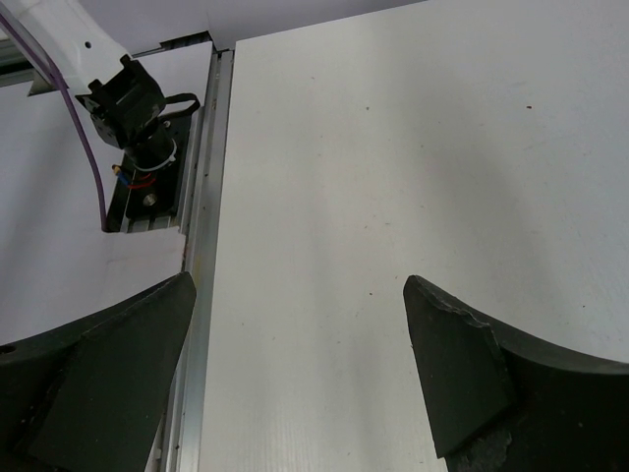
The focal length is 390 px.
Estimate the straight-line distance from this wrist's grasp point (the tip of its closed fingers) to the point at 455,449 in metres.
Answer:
0.08

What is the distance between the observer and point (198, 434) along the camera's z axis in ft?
1.15

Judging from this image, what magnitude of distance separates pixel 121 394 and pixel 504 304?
35.2cm

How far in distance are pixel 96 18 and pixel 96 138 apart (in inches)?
9.44

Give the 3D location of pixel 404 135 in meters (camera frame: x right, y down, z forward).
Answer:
(0.117, -0.139, 0.502)

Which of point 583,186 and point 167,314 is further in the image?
point 583,186

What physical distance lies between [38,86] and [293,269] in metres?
0.70

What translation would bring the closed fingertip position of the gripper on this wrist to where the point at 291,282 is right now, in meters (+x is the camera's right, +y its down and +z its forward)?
(-0.019, 0.027, 0.267)

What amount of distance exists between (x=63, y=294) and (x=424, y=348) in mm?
482

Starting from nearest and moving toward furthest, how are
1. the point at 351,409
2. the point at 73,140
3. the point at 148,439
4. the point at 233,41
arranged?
the point at 148,439, the point at 351,409, the point at 73,140, the point at 233,41

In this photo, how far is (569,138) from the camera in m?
0.45

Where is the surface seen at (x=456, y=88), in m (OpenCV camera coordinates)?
(0.197, -0.214, 0.531)

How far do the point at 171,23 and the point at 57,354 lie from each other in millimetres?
785

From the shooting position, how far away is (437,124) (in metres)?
0.50

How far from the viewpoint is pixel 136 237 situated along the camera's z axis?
492 mm

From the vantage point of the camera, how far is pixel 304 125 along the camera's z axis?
54.7 centimetres

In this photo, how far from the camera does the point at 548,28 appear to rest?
0.56 meters

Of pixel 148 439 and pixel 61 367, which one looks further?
pixel 148 439

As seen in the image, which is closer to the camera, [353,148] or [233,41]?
[353,148]

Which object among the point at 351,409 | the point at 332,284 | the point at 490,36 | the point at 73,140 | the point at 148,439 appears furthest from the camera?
the point at 73,140

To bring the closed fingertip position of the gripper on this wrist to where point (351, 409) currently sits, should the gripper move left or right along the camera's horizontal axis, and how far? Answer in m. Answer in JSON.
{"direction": "right", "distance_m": 0.038}

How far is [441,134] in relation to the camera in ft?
1.61

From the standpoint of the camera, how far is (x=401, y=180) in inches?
18.24

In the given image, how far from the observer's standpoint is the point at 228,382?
37.1 centimetres

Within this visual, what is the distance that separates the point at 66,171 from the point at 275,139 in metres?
0.34

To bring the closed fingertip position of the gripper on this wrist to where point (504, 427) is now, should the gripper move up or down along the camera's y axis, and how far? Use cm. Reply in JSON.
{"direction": "down", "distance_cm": 2.0}

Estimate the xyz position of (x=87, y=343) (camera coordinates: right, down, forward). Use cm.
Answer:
(-4.8, 2.2, 8.1)
